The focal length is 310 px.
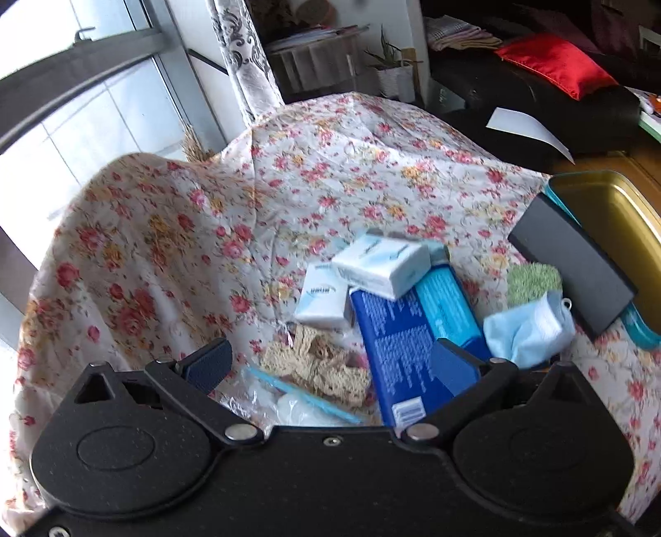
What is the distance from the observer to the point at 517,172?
0.382m

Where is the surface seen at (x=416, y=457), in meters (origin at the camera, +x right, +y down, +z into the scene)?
(0.016, 0.037, 0.051)

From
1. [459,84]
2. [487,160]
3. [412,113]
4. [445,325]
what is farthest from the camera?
[459,84]

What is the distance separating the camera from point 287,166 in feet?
1.715

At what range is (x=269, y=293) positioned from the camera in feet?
1.148

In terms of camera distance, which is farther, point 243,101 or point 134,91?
point 134,91

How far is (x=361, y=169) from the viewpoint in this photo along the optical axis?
0.467 m

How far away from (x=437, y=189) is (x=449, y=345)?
1.094 feet

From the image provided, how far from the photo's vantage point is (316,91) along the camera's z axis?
2.534 ft

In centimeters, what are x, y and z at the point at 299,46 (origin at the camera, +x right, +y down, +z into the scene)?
(-8.8, -59.0, 65.7)

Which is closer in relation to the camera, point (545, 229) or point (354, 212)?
point (545, 229)

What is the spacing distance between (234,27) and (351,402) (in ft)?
3.062

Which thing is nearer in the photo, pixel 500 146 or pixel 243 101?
pixel 500 146

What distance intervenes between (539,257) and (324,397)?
0.853 ft

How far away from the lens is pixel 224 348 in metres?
0.121

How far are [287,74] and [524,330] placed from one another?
831 millimetres

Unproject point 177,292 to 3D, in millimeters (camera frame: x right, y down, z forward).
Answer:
(-158, 23, 285)

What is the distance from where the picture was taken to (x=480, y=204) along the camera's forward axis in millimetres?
365

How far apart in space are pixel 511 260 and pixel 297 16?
105.7cm

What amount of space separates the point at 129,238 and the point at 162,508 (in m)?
0.300

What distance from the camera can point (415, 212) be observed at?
0.384 metres

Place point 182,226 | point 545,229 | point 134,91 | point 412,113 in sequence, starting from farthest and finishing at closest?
1. point 134,91
2. point 412,113
3. point 182,226
4. point 545,229

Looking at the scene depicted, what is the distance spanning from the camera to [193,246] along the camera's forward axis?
1.144 ft
